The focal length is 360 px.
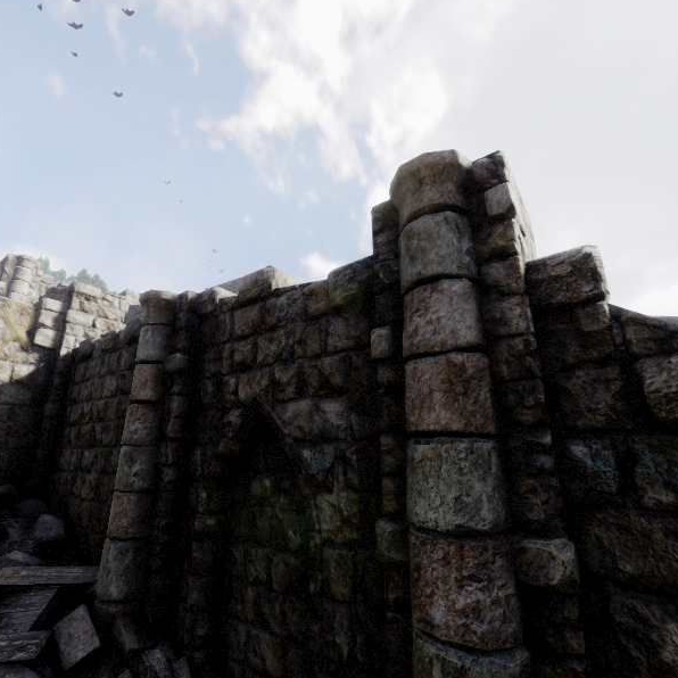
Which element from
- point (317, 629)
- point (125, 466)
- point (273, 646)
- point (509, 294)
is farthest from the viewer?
point (125, 466)

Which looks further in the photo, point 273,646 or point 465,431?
point 273,646

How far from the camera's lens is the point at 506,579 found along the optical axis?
2270 mm

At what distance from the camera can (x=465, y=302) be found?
2856 millimetres

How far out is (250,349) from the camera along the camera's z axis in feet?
16.0

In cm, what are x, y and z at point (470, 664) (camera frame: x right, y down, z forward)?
(77, 192, 211)

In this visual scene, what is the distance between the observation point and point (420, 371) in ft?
9.17

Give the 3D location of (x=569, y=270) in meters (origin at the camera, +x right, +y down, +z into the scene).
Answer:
(1.74, -0.52, 2.82)

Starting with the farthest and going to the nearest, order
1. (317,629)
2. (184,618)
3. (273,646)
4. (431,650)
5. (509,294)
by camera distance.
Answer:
(184,618) → (273,646) → (317,629) → (509,294) → (431,650)

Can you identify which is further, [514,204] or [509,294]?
[514,204]

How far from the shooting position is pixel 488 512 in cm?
235

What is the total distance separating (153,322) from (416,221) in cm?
445

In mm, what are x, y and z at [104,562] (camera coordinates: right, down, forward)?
(-3120, 2969, 4669)

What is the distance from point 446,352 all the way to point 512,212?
1.28m

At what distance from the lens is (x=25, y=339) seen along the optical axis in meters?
8.32

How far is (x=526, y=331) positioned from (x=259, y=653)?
4.38m

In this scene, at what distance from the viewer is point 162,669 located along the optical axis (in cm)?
402

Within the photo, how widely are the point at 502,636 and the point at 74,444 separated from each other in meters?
8.45

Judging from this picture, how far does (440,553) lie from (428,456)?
1.98 ft

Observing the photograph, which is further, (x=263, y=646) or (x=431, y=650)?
(x=263, y=646)

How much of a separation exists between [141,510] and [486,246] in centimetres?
532

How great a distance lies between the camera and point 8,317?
8.18 metres

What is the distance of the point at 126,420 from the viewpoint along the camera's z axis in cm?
534
